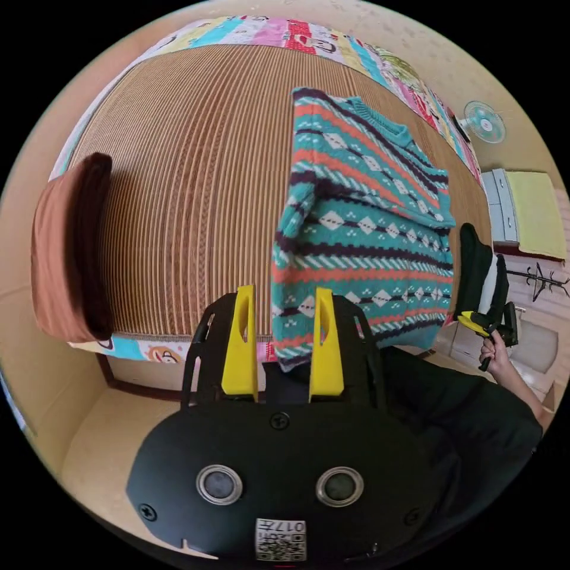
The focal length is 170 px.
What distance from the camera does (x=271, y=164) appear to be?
8.26 inches

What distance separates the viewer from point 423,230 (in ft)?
0.979

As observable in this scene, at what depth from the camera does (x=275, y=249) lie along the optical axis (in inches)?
8.56

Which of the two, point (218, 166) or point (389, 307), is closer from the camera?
point (218, 166)

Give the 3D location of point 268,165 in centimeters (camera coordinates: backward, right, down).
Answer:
(-20.8, -2.9, -18.7)

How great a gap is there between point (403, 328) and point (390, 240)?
193 mm

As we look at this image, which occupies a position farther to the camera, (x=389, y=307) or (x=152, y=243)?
(x=389, y=307)

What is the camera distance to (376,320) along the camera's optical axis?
11.33 inches

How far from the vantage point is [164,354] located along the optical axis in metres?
0.219

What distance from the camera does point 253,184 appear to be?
0.210 metres

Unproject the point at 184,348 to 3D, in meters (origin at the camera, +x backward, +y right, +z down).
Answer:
(-0.227, -0.165, 0.091)

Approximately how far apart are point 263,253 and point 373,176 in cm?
24.9

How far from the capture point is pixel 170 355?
0.223 m

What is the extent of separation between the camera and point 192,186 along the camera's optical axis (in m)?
0.188

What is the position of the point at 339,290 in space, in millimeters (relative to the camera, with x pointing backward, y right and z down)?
(-255, 82, -1)

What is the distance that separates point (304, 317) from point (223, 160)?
0.266 metres

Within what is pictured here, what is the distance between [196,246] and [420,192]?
480 mm

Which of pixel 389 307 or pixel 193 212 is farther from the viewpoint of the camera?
pixel 389 307

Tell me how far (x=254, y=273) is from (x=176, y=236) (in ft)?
0.415

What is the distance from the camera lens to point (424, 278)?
31.5cm

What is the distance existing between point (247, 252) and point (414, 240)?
0.345 m
